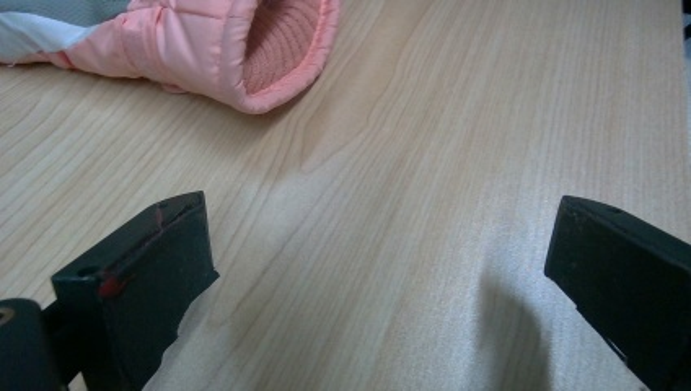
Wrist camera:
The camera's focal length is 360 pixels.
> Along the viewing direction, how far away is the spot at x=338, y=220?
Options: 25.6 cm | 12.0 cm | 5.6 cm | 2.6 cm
12.0 cm
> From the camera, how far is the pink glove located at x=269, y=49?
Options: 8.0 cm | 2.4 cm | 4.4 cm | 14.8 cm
14.8 cm
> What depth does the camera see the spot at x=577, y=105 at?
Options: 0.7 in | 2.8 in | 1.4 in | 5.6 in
5.6 in
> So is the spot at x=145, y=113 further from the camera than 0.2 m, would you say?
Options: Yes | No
No
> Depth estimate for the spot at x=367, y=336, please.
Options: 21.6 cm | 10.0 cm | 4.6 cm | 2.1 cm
10.0 cm
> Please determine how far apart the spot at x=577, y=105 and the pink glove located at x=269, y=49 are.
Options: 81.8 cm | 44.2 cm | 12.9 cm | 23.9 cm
12.9 cm
